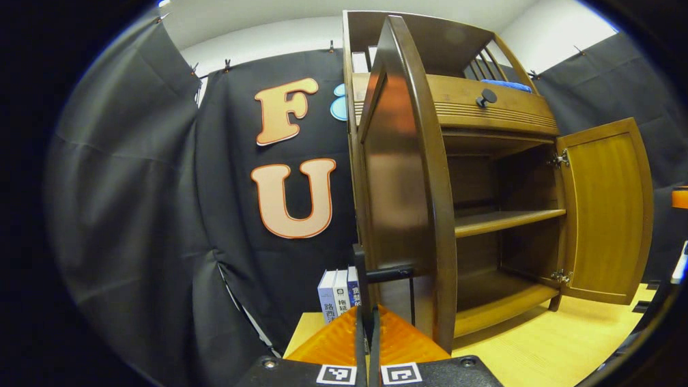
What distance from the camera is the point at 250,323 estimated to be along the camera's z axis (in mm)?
706

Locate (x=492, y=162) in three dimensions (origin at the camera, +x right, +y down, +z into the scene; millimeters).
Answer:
(523, -135, 640)

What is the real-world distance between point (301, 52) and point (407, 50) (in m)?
0.963

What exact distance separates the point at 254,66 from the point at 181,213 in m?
0.783

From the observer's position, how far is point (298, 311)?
31.54 inches

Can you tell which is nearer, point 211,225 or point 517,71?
point 517,71

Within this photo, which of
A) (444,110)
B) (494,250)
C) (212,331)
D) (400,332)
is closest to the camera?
(400,332)

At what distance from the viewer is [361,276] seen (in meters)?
0.114

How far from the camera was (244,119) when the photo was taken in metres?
0.771

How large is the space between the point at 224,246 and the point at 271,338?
525 mm

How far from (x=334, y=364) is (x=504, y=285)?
74.3 centimetres

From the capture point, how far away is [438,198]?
10.2 centimetres

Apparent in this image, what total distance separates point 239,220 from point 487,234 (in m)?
0.964

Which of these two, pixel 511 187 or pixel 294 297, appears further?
pixel 294 297

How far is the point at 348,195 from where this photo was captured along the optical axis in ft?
2.452

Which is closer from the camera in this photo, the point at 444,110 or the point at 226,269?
the point at 444,110

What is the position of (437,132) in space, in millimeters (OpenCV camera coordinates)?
(49, -38, 106)

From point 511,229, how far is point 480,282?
248 mm

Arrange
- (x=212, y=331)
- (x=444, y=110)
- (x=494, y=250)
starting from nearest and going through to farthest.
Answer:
1. (x=444, y=110)
2. (x=212, y=331)
3. (x=494, y=250)

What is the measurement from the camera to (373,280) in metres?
0.123

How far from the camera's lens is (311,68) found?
776mm

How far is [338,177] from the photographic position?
747 millimetres

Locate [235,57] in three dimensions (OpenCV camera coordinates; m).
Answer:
(-0.610, -0.822, 0.842)
